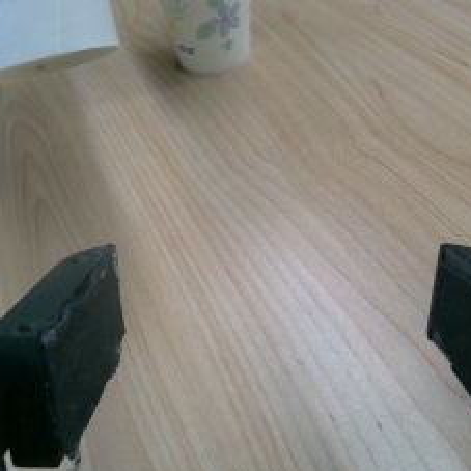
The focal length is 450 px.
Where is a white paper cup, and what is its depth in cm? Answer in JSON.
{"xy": [25, 38], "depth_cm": 14.7}
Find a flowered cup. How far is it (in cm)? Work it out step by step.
Position in the image: (208, 23)
Endpoints: (173, 37), (247, 37)
Span in the image = 247 - 173 = 74 px
Real span ≈ 5.1 cm
Depth = focal length * real span / span in the image = 450 * 5.1 / 74 = 31.0 cm
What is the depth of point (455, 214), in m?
0.225
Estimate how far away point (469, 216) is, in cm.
22.3
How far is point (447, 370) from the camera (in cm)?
18.0
